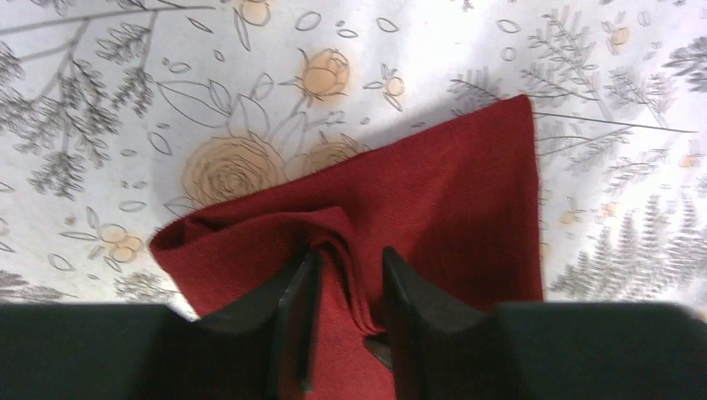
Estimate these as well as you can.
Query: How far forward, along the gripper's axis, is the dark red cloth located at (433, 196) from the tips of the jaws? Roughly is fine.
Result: 1 inch
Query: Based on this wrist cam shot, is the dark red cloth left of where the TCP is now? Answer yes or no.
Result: no
